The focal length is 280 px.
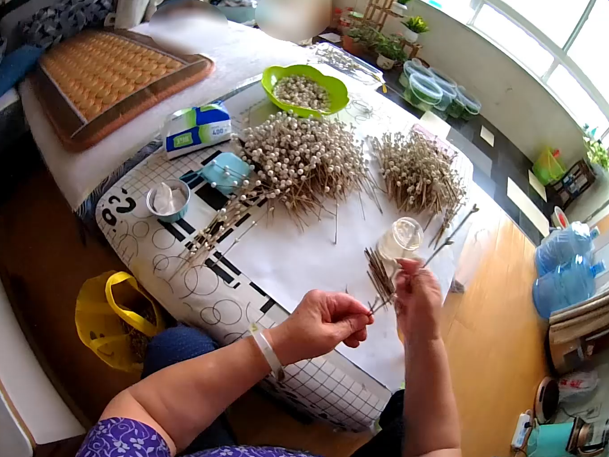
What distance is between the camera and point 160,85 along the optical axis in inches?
23.23

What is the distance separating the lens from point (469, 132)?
6.025 ft

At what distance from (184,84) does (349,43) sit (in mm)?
1745

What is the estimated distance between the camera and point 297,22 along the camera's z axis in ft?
5.192

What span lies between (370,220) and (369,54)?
2.053m

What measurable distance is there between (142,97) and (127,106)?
0.046m

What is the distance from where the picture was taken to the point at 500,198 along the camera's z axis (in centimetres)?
151.7

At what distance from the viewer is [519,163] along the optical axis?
1.872m

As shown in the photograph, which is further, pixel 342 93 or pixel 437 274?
pixel 342 93

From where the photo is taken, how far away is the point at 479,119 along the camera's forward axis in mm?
2001

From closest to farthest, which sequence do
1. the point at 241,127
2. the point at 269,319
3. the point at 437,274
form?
the point at 269,319, the point at 437,274, the point at 241,127

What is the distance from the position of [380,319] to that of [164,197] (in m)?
0.446

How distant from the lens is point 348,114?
72.8cm

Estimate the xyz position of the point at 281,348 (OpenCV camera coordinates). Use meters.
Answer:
(-0.025, 0.132, 0.280)

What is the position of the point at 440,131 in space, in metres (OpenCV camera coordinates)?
(0.958, -0.685, 1.674)

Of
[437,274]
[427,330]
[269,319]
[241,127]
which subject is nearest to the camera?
[427,330]

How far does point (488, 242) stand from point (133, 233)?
3.769ft

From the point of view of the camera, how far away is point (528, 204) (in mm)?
1563

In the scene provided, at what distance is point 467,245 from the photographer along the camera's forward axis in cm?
87.6

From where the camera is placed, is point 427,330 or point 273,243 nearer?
point 427,330

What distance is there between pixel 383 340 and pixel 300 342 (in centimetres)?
22.8

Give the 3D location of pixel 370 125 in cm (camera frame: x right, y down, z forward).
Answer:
(18.8, -29.2, 72.7)

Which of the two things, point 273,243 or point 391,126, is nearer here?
point 273,243
